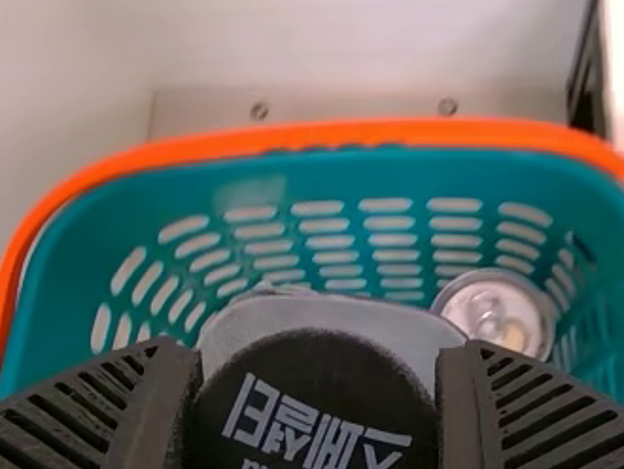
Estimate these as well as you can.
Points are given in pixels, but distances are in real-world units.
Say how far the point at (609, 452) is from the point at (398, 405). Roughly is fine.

They're about 31 millimetres apart.

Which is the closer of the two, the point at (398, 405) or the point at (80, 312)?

The point at (398, 405), it seems.

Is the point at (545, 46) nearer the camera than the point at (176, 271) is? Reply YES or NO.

NO

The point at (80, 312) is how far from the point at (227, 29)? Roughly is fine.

It's about 238 millimetres.

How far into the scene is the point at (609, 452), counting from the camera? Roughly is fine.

It's about 89 millimetres away.

